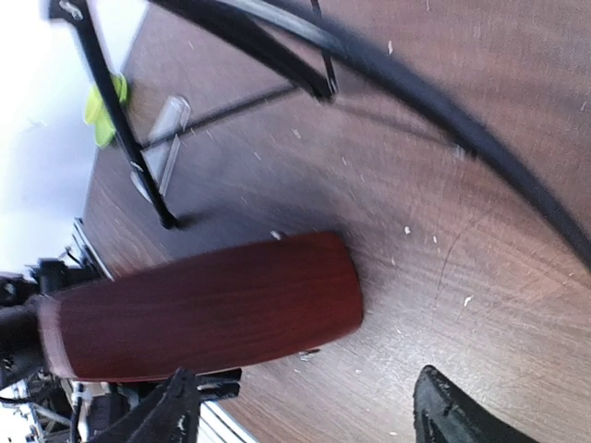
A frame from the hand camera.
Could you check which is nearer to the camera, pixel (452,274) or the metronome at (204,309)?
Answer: metronome at (204,309)
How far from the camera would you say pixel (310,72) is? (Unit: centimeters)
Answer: 20.2
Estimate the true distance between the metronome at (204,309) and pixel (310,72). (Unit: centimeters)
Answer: 16.8
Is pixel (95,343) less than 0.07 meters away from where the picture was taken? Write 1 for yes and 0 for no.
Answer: 0
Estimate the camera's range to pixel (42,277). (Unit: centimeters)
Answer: 40.6
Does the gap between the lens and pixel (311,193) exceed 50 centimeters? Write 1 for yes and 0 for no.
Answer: 0
